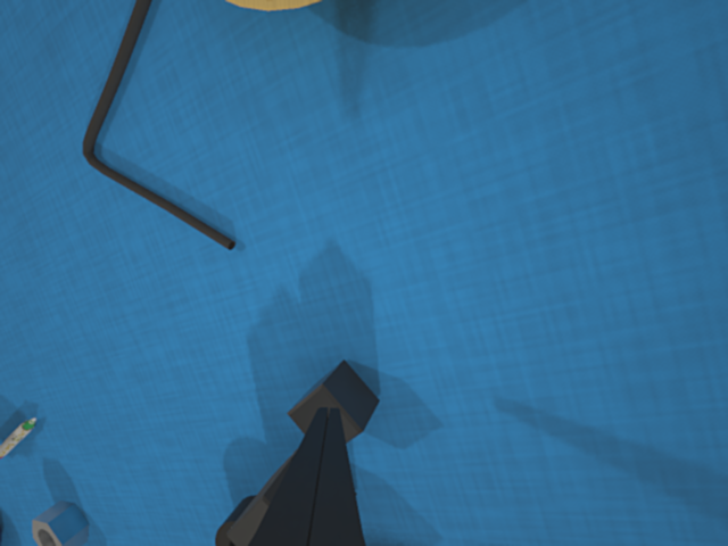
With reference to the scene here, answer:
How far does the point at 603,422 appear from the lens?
134mm

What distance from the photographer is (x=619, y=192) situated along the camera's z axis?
0.385 ft

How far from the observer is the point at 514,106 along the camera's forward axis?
4.84 inches

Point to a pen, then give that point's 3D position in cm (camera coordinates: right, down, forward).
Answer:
(16,437), at (-30.4, 14.4, 29.0)

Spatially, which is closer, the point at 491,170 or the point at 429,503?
the point at 491,170

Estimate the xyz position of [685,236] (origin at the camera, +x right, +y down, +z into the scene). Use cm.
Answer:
(11.0, -1.3, 11.3)

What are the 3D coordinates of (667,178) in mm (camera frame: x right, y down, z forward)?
(102, -32, 112)

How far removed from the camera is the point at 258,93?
0.515 ft

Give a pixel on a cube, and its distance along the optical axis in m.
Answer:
[339, 395], 0.148 m

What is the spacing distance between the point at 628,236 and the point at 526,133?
0.170ft

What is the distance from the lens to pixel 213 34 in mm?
159

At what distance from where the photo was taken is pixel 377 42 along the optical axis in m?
0.14

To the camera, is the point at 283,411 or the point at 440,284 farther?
the point at 283,411

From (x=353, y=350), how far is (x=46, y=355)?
0.877 feet

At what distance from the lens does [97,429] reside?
26.0cm

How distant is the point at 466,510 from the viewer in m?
0.16

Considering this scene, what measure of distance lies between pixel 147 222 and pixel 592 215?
226 millimetres

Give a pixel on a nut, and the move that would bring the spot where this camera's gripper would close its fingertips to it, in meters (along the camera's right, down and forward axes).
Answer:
[60,526], offset (-0.244, 0.164, 0.161)

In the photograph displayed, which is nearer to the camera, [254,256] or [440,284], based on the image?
[440,284]

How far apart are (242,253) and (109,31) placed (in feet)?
0.46
